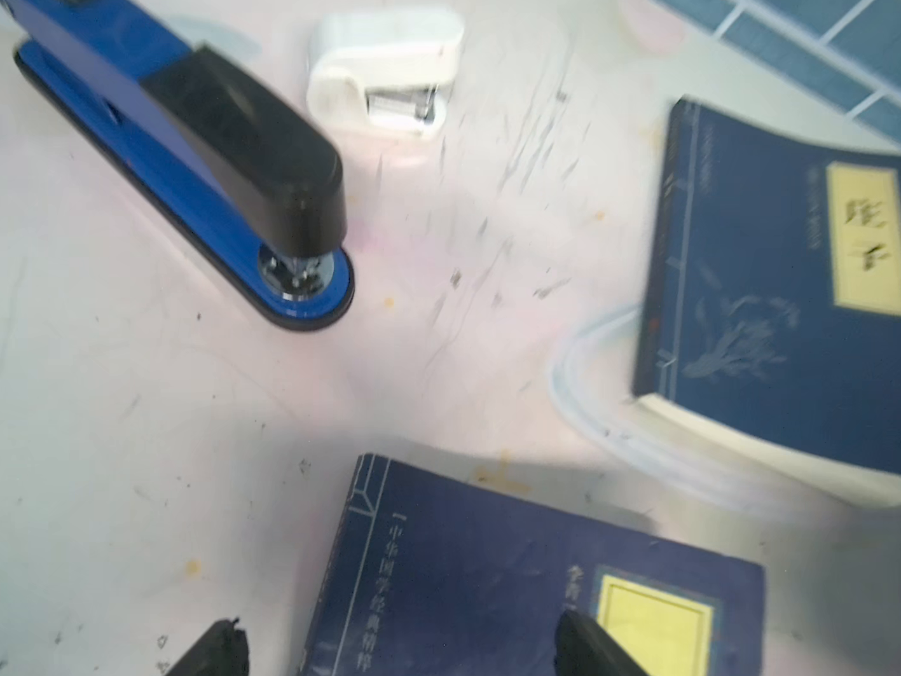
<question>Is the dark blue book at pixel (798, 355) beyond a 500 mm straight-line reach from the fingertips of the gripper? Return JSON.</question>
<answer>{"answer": false}</answer>
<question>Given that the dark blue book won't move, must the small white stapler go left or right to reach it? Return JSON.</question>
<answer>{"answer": "right"}</answer>
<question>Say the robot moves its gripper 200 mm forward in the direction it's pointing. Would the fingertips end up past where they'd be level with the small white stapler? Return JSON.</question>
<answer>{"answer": true}</answer>
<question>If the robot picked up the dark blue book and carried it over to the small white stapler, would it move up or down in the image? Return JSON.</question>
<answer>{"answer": "up"}</answer>
